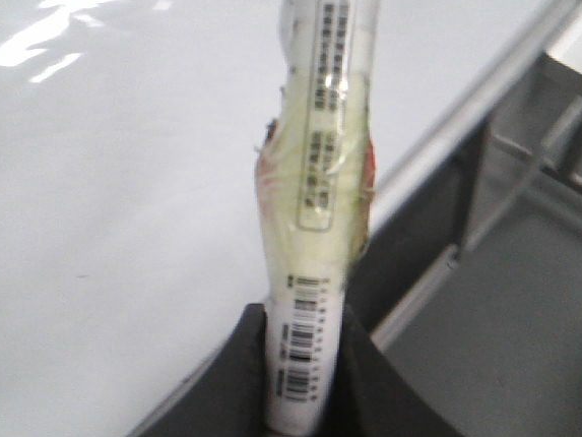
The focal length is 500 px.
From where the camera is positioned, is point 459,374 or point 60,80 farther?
point 459,374

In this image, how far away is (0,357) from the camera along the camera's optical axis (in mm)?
210

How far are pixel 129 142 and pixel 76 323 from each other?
0.082 metres

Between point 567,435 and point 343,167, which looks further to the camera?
point 567,435

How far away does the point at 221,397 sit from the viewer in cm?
7.7

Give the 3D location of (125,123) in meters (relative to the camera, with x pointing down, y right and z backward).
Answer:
(-0.041, -0.071, -0.214)

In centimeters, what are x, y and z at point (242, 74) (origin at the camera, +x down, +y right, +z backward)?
(-6.8, -2.3, -23.6)

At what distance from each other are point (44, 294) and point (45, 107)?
0.077 meters

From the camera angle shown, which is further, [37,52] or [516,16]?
[516,16]

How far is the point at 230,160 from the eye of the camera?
242 mm

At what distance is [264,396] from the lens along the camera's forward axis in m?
0.093

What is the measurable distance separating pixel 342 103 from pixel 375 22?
0.014 meters

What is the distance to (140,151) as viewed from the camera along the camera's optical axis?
0.722 ft

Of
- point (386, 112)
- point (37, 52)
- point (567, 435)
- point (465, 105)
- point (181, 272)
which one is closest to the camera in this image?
point (37, 52)

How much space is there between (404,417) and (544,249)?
3.873ft

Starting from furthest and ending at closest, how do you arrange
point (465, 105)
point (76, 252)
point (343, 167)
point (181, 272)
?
point (465, 105) > point (181, 272) > point (76, 252) > point (343, 167)

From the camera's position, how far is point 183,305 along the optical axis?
0.247 m

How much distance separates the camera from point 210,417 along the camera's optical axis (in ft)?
0.235

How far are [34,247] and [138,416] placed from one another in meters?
0.098

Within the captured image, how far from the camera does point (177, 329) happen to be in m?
0.248

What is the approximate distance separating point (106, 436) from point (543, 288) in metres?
1.044

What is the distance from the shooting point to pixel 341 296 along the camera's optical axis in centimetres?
9.1

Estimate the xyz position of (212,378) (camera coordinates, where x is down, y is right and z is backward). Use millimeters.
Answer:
(26, -13, -82)
